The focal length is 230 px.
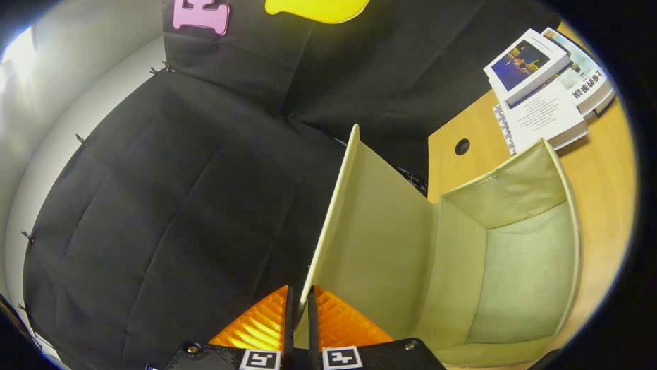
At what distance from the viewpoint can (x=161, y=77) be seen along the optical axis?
81.8 cm

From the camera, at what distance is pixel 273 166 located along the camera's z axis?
844 millimetres

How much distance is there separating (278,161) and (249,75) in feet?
1.457

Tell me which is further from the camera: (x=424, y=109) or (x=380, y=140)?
(x=380, y=140)

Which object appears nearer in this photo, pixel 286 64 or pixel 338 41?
pixel 338 41

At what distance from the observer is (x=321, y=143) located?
96.8cm

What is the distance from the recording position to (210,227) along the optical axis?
66.5 centimetres

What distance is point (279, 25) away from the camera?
1.940 feet

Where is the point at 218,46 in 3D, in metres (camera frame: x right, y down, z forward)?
(-0.421, -0.665, 0.706)

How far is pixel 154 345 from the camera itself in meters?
0.397

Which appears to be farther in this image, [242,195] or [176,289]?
[242,195]

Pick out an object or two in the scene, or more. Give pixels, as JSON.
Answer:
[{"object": "wooden desk", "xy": [601, 166]}]

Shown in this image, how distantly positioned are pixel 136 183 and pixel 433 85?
3.565 feet

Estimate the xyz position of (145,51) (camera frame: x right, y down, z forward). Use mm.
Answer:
(-1527, -1399, 1194)

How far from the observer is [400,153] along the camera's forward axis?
98.1 centimetres

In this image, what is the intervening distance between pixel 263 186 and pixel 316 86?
0.476 metres

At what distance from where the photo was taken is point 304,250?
0.760 meters

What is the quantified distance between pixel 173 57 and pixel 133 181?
746mm
